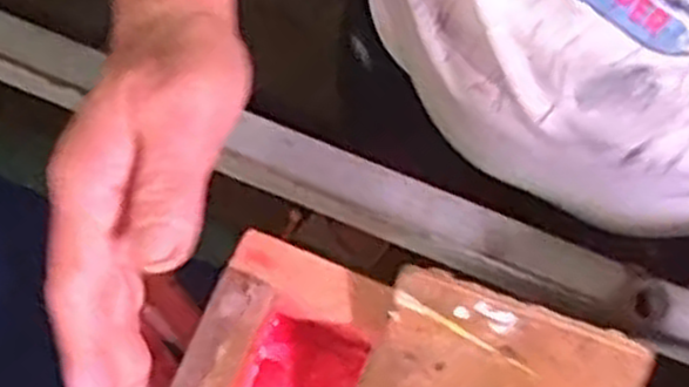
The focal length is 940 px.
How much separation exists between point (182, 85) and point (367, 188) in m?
0.192

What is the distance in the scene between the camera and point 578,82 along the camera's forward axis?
15.41 inches

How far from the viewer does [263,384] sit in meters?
0.411

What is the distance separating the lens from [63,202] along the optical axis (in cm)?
35.2

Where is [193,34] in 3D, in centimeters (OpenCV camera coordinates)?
(-5.9, -6.1, 36.8)

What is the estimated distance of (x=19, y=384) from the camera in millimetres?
490

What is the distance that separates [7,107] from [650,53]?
35.8 cm

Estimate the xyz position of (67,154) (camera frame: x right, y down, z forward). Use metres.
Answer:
(-0.105, -0.015, 0.357)

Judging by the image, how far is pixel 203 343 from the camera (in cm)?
37.2

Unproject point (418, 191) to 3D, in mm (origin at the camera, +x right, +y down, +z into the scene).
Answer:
(42, -1, 533)

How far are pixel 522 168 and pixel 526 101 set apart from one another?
0.256ft

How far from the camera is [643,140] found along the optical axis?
405 millimetres

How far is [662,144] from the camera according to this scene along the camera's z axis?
403 mm

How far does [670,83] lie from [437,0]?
4.40 inches

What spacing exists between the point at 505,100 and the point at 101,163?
0.184 metres

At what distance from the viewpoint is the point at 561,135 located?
42.7 centimetres

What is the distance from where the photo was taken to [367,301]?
387 millimetres

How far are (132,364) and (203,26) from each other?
5.36 inches
